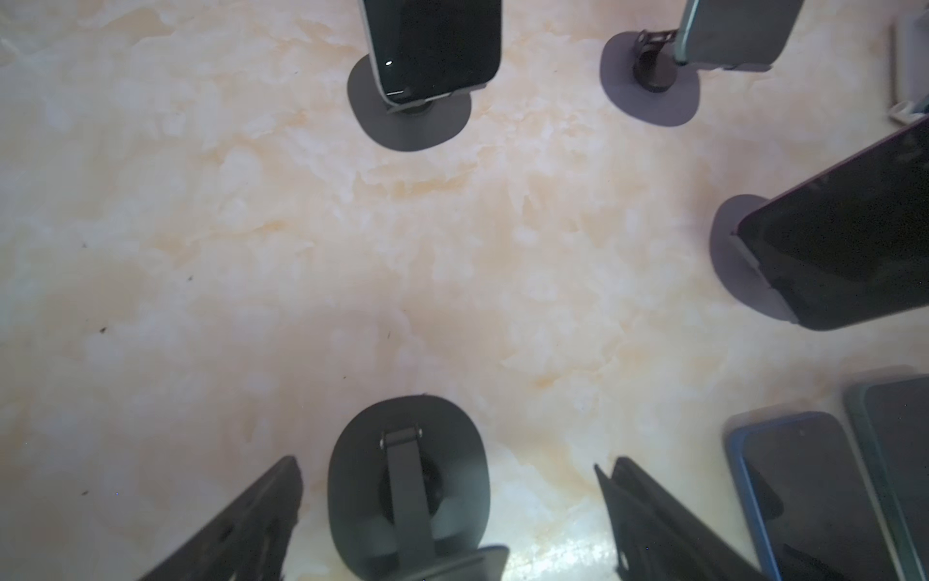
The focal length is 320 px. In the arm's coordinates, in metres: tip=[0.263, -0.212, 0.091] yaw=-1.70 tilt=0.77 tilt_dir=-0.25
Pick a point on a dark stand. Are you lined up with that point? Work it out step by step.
Dark stand: pixel (407, 483)
Going straight down, the gripper lands at: (430, 441)
Offset right in the image ≈ -0.012 m
Offset up in the image ≈ -0.015 m
Image right, in the arm's axes = (cos(yaw), sin(yaw)) = (cos(-1.70), sin(-1.70)) = (-0.129, -0.992)
Image up, in the arm's axes = (-sin(yaw), cos(yaw)) = (0.992, -0.129)
Move = offset right × image right + offset up × image up = -0.012 × (-0.129, -0.992) + (-0.015) × (0.992, -0.129) = (-0.013, 0.014) m
Target = tip + move = (0.263, -0.212) + (-0.013, 0.014) = (0.250, -0.198) m
Length of the move = √((-0.013)² + 0.014²) = 0.019 m
Lined up (within 0.02 m)? 0.019 < 0.02, so yes
